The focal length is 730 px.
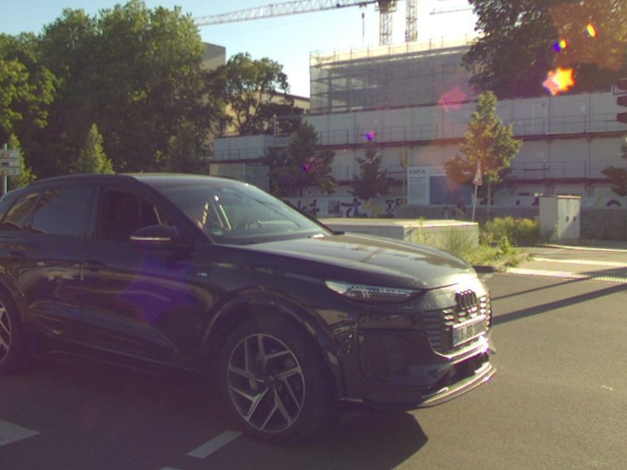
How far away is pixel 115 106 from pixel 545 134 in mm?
46454

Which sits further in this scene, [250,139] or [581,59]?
[250,139]

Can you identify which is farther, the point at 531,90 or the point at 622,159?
the point at 531,90

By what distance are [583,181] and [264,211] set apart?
46431 mm

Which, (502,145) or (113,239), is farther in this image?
(502,145)

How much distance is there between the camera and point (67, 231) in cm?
569

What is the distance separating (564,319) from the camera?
8.69 metres

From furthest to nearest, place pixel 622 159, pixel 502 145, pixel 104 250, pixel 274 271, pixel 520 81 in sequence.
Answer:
1. pixel 520 81
2. pixel 622 159
3. pixel 502 145
4. pixel 104 250
5. pixel 274 271

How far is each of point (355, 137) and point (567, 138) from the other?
15.6 meters

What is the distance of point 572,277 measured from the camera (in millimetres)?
12406

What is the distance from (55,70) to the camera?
247 ft

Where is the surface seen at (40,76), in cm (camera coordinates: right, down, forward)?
(-2803, -1579, 7188)

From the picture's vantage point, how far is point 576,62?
61.8 metres

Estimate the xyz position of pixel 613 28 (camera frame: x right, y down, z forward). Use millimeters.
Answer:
(20954, -14304, 54095)

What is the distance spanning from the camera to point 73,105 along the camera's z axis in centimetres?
7438

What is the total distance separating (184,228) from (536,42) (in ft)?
184

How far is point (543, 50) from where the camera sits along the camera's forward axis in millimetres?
63347

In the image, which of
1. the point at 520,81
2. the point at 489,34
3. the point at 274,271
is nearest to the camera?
the point at 274,271

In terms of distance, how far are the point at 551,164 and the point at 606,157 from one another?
10.6 feet

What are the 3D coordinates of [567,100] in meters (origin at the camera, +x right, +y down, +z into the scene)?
(16.20, -8.58, 49.51)

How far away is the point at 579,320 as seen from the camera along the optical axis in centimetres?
855

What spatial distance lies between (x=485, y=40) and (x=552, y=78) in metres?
6.94

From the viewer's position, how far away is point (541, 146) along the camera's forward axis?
50508mm
